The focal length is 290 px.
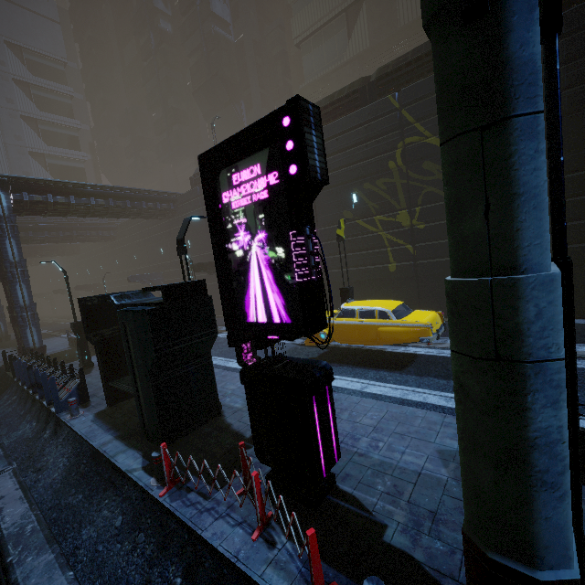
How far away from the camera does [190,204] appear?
2744 centimetres

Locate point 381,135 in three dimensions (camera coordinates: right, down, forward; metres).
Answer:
(4.88, -8.58, 16.02)

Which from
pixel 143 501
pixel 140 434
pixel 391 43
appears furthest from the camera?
pixel 391 43

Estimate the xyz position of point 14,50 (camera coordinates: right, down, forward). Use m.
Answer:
(-47.96, -41.66, 50.41)

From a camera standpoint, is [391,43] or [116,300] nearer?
[116,300]

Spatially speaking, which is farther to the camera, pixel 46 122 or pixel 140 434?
pixel 46 122

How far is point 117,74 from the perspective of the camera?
200 ft

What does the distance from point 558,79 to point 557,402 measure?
275 cm

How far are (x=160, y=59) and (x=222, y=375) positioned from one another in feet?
179

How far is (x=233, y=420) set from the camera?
7863 mm

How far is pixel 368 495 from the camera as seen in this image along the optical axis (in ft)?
15.9

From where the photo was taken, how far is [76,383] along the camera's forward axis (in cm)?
1073

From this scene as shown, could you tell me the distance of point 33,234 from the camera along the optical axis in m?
31.8

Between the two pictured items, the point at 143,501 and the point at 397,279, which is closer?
the point at 143,501

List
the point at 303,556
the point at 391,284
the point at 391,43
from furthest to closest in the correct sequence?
the point at 391,43
the point at 391,284
the point at 303,556

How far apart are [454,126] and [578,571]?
3.67m

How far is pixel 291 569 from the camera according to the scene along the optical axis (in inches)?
151

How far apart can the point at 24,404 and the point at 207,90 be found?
42.7 meters

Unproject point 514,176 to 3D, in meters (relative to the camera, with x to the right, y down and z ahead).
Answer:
(1.59, -0.83, 2.09)

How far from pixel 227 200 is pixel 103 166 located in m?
75.3

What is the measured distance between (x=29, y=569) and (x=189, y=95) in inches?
2289

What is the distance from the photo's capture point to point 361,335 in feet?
33.6

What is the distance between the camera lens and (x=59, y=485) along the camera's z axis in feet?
24.6
